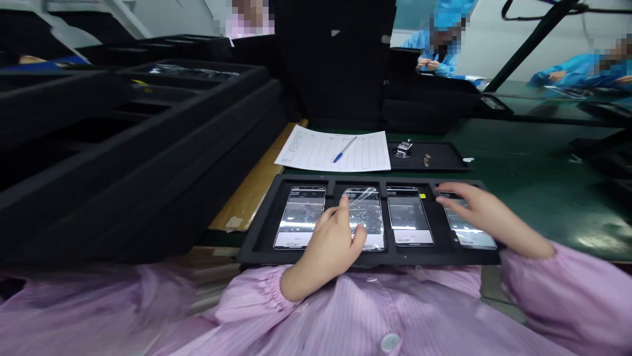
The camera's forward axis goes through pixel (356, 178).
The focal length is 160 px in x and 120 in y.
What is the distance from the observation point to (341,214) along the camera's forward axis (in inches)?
9.83

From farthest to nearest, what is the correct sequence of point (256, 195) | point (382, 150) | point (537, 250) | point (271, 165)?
point (382, 150)
point (271, 165)
point (256, 195)
point (537, 250)

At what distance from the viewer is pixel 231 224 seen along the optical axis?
292 millimetres

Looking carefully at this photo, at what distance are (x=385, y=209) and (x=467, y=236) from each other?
169mm

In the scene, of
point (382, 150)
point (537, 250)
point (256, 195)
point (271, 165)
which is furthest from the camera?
point (382, 150)

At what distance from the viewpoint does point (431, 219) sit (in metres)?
0.32

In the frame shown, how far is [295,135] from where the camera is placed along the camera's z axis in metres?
0.47

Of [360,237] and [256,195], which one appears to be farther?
[256,195]

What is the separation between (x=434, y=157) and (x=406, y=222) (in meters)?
0.28

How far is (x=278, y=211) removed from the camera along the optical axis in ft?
1.04

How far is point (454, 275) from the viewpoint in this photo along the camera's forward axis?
0.41 m

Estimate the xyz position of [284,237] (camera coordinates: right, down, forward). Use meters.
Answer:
(-0.129, 0.139, 0.280)

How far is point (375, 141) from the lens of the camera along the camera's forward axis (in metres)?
0.49

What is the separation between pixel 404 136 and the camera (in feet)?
1.93

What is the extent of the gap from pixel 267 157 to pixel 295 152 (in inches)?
2.75

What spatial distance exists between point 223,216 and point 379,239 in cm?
30.4

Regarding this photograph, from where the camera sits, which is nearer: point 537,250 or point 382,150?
point 537,250

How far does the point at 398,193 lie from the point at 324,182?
0.17m

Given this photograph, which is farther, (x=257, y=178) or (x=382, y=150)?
(x=382, y=150)

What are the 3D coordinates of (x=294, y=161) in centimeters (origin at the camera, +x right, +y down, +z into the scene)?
(-16.2, -5.6, 40.8)

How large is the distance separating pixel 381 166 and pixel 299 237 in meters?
0.28

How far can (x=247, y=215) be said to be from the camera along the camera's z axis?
30.7 cm

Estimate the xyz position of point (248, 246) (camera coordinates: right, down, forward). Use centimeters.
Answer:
(-17.8, 14.9, 25.8)
